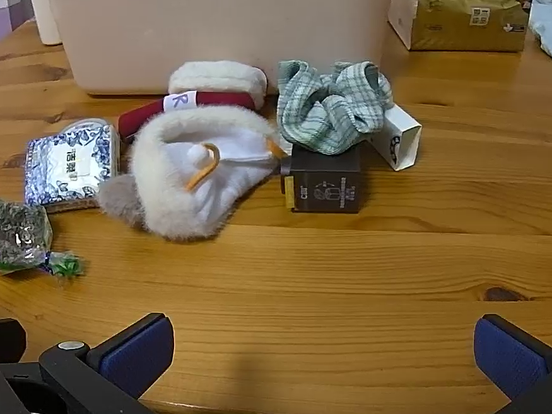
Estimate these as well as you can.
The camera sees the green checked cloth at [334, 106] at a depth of 255 mm.
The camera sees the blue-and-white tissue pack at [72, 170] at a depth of 258 mm.
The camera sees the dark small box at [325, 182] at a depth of 258 mm.
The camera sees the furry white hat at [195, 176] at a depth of 247 mm.
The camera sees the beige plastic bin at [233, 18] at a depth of 310 mm.
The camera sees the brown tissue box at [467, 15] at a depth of 420 mm.
